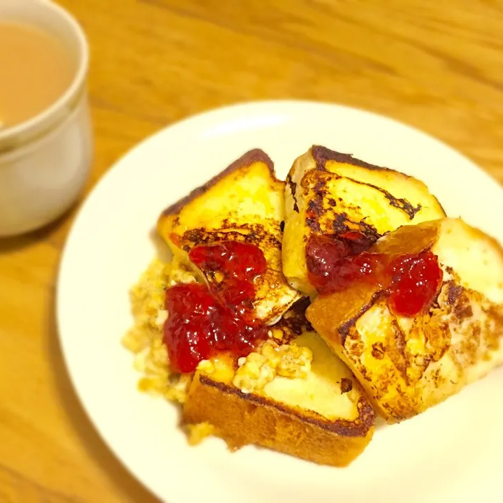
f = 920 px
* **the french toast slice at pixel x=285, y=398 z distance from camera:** 0.327 metres.
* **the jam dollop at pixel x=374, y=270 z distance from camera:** 0.324 metres.
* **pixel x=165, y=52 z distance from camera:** 0.464 metres.
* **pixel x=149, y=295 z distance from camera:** 0.352 metres.
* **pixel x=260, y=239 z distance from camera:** 0.354 metres.
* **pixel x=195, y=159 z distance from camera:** 0.387 metres.
